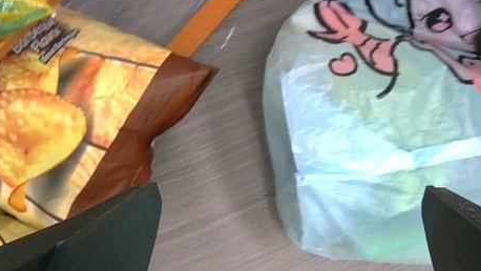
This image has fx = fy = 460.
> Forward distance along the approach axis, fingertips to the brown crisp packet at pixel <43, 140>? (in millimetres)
105 millimetres
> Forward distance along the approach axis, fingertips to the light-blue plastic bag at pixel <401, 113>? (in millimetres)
129 millimetres
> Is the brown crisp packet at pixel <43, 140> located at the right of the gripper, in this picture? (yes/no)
no
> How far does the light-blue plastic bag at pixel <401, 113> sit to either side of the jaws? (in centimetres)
7 centimetres to the right
